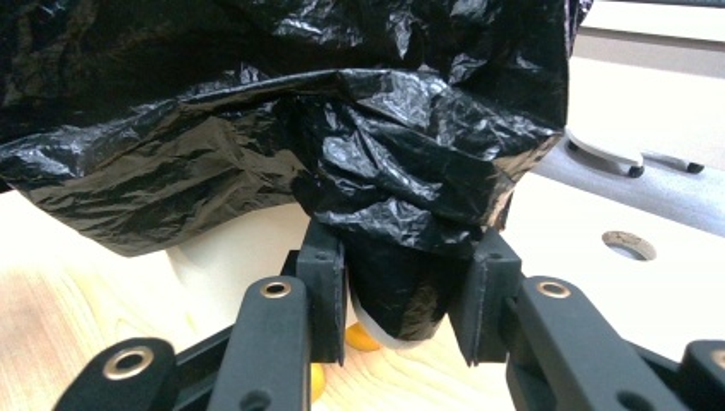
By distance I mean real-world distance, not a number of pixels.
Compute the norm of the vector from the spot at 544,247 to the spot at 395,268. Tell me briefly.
About 34.2 cm, straight-line.
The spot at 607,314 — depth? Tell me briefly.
About 30.1 cm.
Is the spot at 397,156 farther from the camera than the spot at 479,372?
no
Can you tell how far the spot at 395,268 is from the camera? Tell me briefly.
Around 8.0 cm.
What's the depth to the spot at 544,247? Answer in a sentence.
It's about 37.1 cm away.
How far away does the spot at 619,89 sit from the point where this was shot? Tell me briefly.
Approximately 123.0 cm.
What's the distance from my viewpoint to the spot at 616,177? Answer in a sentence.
The camera is 171.0 cm from the spot at 616,177.
